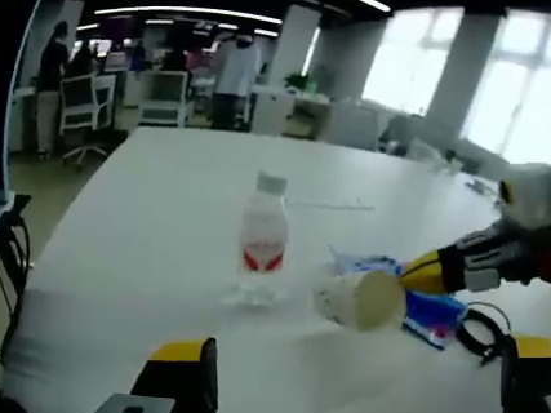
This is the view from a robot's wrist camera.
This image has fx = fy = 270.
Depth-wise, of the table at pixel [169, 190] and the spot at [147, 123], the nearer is the table at pixel [169, 190].
